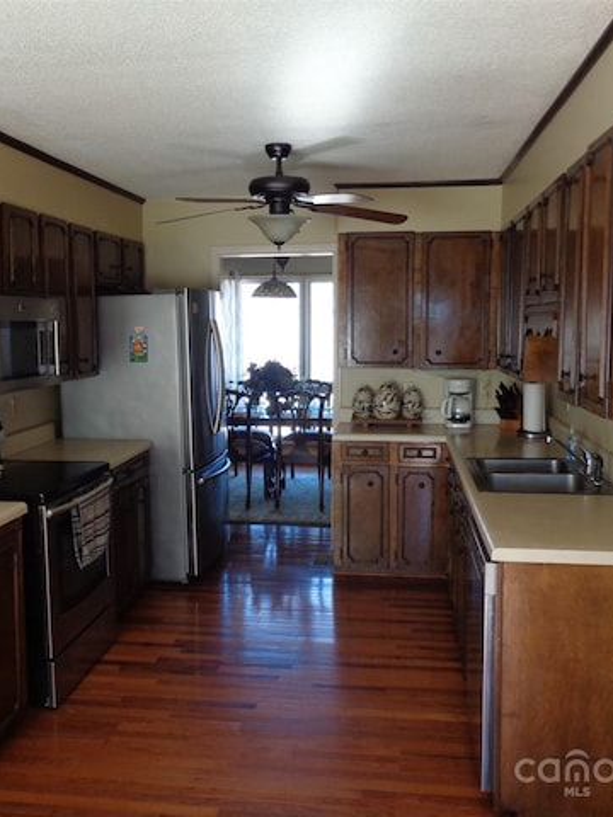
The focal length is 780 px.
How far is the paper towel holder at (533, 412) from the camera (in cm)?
437.9
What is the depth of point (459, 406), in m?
4.824
